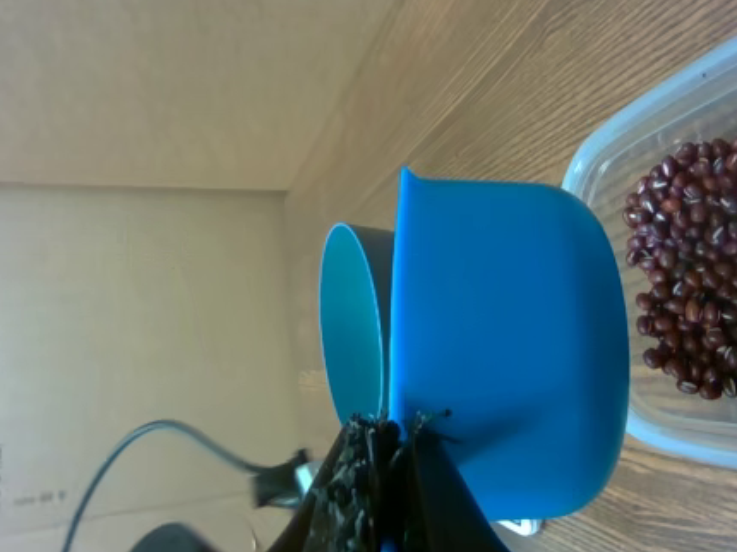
How far does the camera sit from the small blue scoop? Answer: roughly 10.0 cm
Please estimate the real-world length of the small blue scoop, taking its longest visible dimension. Answer: roughly 6.8 cm
